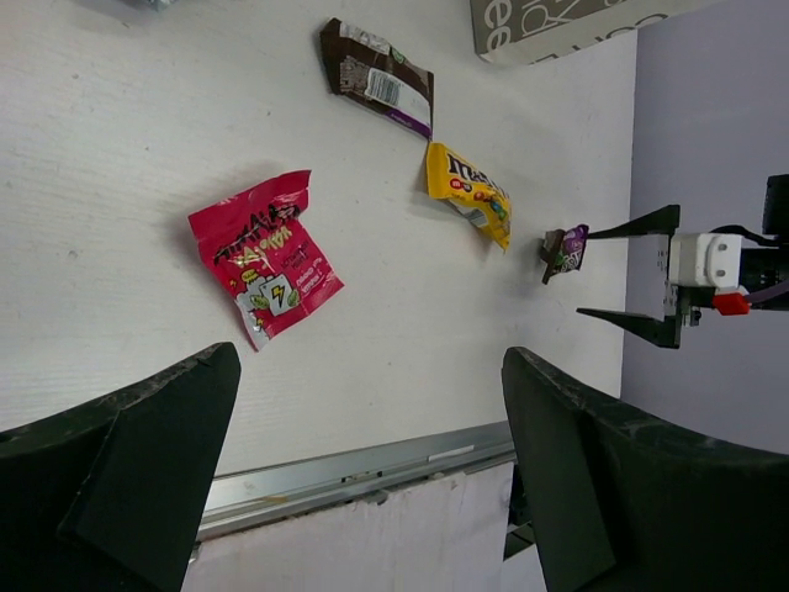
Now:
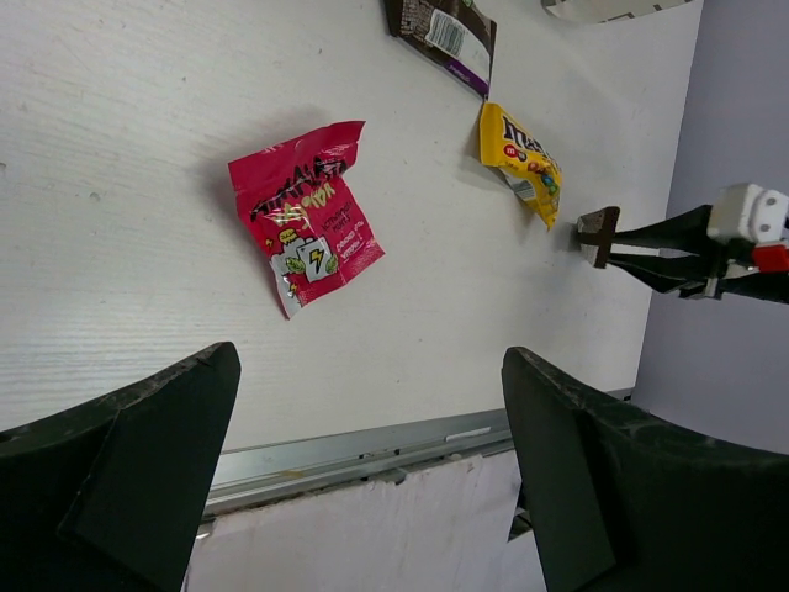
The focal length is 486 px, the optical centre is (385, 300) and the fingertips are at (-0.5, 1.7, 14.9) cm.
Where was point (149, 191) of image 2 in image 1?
[121, 246]
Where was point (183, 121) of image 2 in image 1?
[148, 184]
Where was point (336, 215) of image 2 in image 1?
[295, 254]
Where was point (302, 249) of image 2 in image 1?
[264, 287]
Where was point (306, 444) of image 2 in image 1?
[286, 469]
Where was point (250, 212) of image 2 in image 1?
[213, 257]
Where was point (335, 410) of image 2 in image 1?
[312, 434]
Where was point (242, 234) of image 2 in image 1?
[208, 278]
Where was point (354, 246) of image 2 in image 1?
[314, 280]
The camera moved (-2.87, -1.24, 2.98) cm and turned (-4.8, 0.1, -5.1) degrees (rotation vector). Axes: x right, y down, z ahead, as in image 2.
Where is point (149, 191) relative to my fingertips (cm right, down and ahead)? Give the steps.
Same point in image 1: (121, 246)
Lens distortion: small
Without the rotation = (121, 246) rotated by (4.8, -0.1, 5.1) degrees = (124, 180)
Shift in x = 124 − 149 = -25 px
Pixels from centre = 124 − 385 = -261 px
Depth = (focal length × move right − pixels from centre × move ahead) ÷ shift = (486 × (-2.87) − (-261) × 2.98) ÷ (-25) = (-1394.82 − (-777.78)) ÷ (-25) = -617.04 ÷ (-25) = 24.7 cm
Right of the camera = (x − centre x) × depth ÷ focal length = (149 − 385) × 24.7 ÷ 486 = -12.0 cm
Down from the camera = (y − centre y) × depth ÷ focal length = (191 − 300) × 24.7 ÷ 486 = -5.5 cm
Offset = (right, down, depth) − fingertips = (-12.0, -5.5, 24.7) − (-0.5, 1.7, 14.9) = (-11.5, -7.2, 9.8) cm
Between the fingers? no
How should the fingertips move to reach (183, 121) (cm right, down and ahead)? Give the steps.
Same point in image 1: (148, 184)
Lens distortion: small
Without the rotation = (148, 184) rotated by (4.8, -0.1, 5.1) degrees = (154, 118)
Shift in x = 154 − 183 = -29 px
Pixels from centre = 154 − 385 = -231 px
Depth = (focal length × move right − pixels from centre × move ahead) ÷ shift = (486 × (-2.87) − (-231) × 2.98) ÷ (-29) = (-1394.82 − (-688.38)) ÷ (-29) = -706.44 ÷ (-29) = 24.4 cm
Right of the camera ≈ -10.3 cm
Down from the camera ≈ -9.1 cm
Offset = (right, down, depth) − fingertips = (-10.3, -9.1, 24.4) − (-0.5, 1.7, 14.9) = (-9.8, -10.8, 9.5) cm
Between the fingers? no
